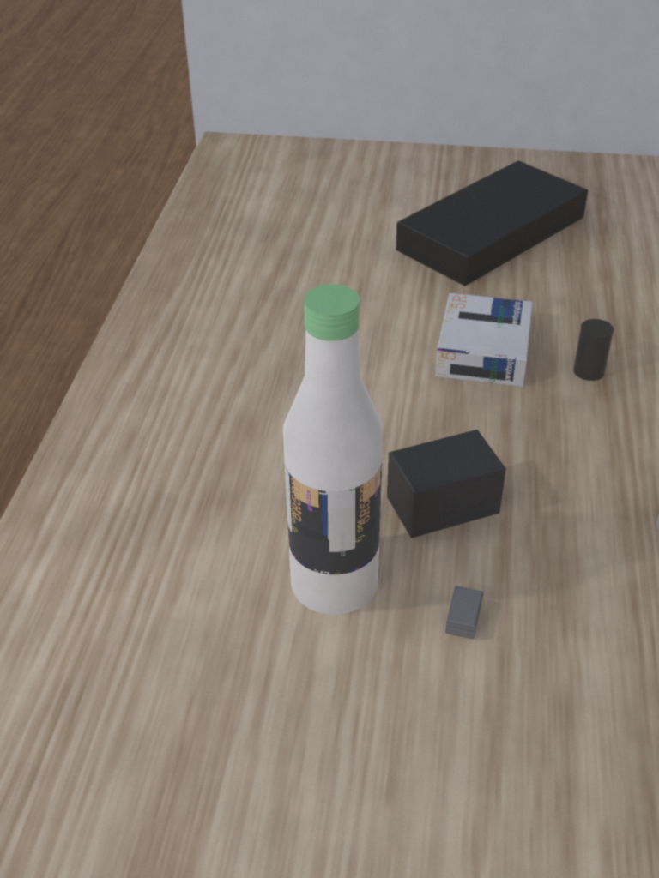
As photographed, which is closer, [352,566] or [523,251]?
[352,566]

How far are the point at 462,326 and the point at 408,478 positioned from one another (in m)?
0.22

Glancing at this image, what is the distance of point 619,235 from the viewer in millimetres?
1059

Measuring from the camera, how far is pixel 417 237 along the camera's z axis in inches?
39.66

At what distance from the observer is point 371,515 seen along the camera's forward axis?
2.137 feet

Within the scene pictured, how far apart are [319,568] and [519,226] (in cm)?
48.4

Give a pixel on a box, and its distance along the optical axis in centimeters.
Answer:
(484,339), 87.9 centimeters

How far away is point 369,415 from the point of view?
609mm

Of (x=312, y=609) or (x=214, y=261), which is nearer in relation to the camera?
(x=312, y=609)

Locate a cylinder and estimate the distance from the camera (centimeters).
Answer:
(593, 349), 86.1 centimeters

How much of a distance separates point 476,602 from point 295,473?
157mm

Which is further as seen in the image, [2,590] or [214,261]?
[214,261]

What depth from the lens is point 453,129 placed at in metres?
1.20

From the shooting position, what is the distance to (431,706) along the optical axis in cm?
64.3

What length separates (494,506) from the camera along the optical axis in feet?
2.48

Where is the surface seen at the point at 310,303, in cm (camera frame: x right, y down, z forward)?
(-1.0, -7.3, 56.3)

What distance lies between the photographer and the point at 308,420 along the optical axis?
23.66 inches

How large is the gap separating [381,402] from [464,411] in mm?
69

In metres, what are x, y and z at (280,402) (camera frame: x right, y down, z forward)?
(-0.041, -0.030, 0.865)
